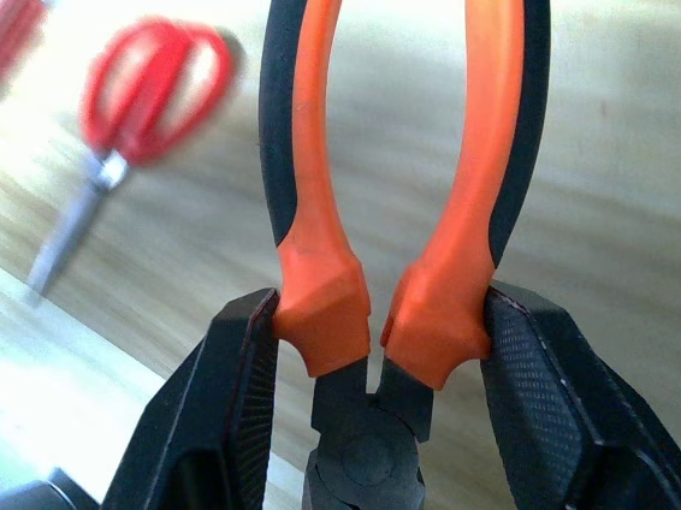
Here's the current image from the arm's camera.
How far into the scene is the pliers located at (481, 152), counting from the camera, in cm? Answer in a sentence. From where the picture was taken, the pliers located at (481, 152) is about 8.5 centimeters away.
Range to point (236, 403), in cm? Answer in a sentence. In this image, the depth of point (236, 403) is roughly 6.5 centimeters.
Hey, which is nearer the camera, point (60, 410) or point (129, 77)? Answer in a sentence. From the camera's viewpoint, the closer of point (60, 410) and point (129, 77) is point (60, 410).
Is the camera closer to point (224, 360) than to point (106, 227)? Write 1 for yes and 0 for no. 1
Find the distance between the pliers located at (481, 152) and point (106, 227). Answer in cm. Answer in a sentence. The Euclidean distance from the pliers located at (481, 152) to point (106, 227) measures 20.2 centimeters.
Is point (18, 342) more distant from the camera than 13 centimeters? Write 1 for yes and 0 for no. 1
